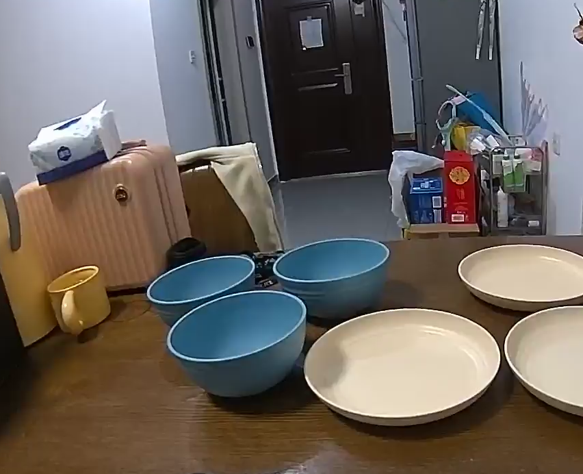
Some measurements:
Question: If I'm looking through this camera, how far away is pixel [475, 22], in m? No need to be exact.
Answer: 2.96 m

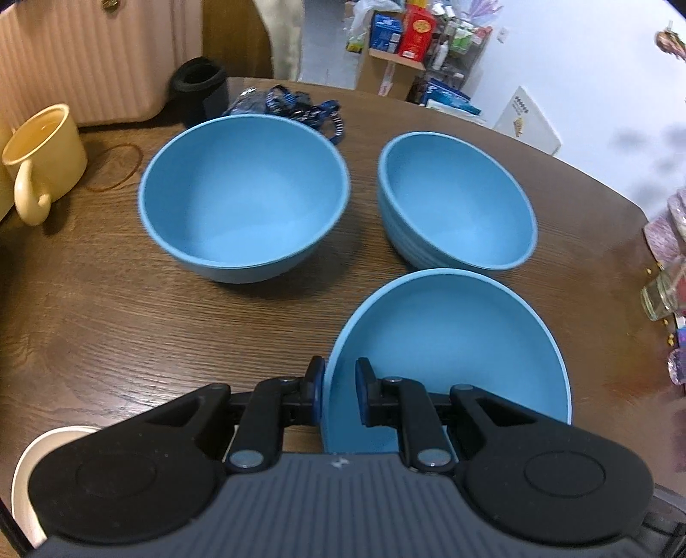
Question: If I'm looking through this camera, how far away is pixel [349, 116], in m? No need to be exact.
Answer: 0.38 m

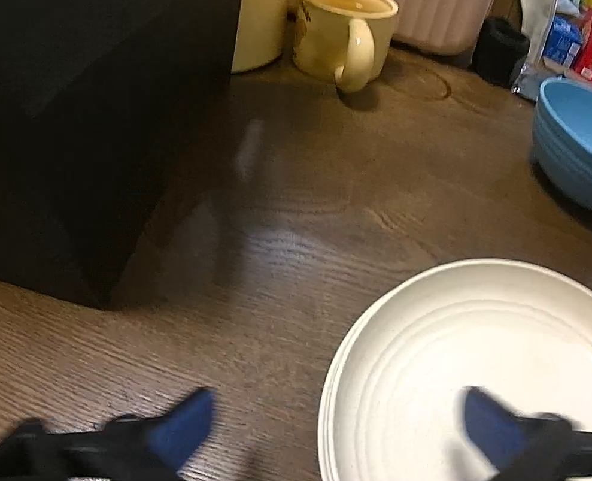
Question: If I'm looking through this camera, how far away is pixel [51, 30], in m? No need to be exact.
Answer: 0.13 m

